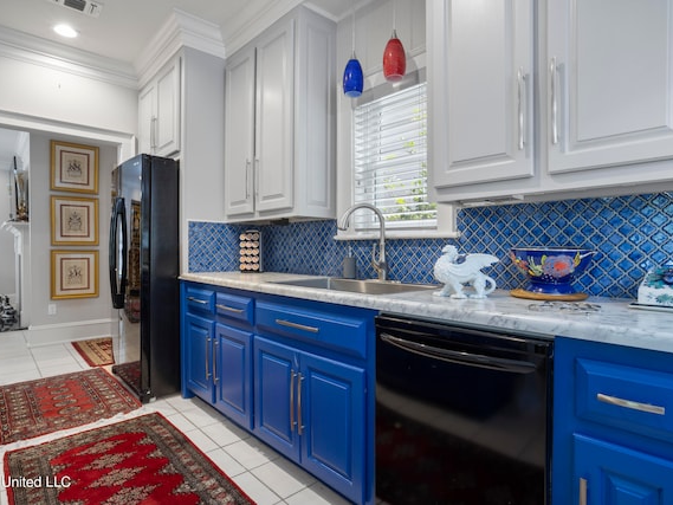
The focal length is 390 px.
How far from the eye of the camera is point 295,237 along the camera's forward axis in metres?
2.97

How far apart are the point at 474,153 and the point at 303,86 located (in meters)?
1.35

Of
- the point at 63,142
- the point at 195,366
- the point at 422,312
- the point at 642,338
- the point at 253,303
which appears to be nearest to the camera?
the point at 642,338

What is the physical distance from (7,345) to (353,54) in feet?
15.5

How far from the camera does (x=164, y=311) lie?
9.26 ft

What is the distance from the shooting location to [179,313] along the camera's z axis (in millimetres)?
2889

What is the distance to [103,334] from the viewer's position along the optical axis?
4.82 metres

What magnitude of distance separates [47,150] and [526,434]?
5323 mm

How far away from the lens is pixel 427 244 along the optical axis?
203 cm

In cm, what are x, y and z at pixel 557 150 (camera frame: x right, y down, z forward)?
(70, -32, 123)

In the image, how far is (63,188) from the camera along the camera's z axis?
4570mm

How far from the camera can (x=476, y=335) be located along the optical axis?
1.13 meters

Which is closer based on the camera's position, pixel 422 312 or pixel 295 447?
pixel 422 312

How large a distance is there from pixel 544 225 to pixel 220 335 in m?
1.85

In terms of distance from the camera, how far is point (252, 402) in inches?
83.3

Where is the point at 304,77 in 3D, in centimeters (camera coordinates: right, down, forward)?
(-19, -107, 240)

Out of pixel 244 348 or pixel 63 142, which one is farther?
pixel 63 142

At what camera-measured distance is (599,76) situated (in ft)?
3.70

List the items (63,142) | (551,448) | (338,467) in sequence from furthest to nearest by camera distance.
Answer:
(63,142), (338,467), (551,448)

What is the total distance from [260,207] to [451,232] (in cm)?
134

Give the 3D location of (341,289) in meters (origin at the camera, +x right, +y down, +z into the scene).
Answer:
(0.03, 0.23, 2.41)

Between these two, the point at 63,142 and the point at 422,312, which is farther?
the point at 63,142

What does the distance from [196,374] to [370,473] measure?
1620 millimetres
